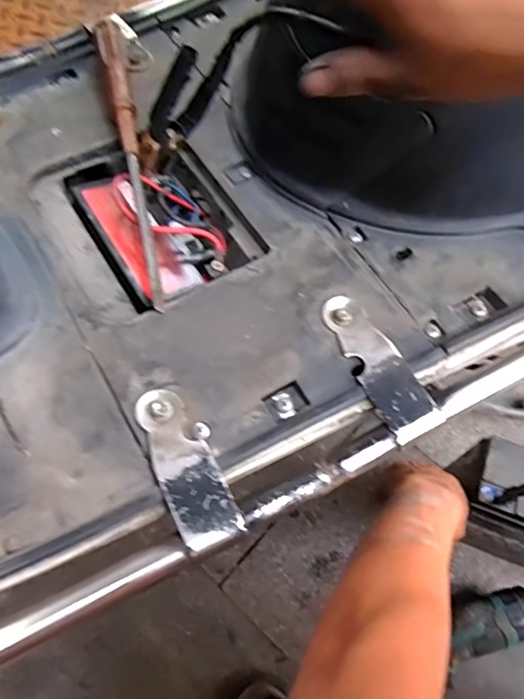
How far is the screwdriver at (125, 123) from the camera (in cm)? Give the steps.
Edges: (104, 19), (164, 304)
Real span across the line of sight: about 24.0 cm
Span in the image = sqrt((164 - 104)^2 + (304 - 19)^2) = 291 px
Focal length: about 520 px
Depth = focal length * real span / span in the image = 520 * 24.0 / 291 = 42.9 cm
